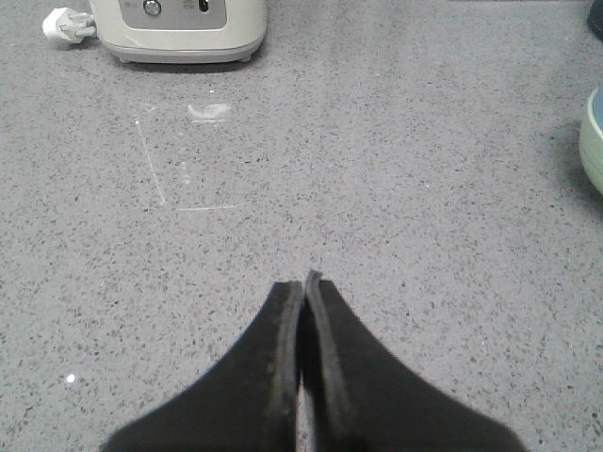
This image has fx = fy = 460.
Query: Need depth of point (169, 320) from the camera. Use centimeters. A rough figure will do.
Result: 25 cm
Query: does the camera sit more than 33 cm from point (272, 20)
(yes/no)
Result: yes
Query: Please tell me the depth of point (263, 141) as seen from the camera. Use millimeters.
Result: 360 mm
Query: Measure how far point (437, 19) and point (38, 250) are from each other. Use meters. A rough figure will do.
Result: 0.45 m
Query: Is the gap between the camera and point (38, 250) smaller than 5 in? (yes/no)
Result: no
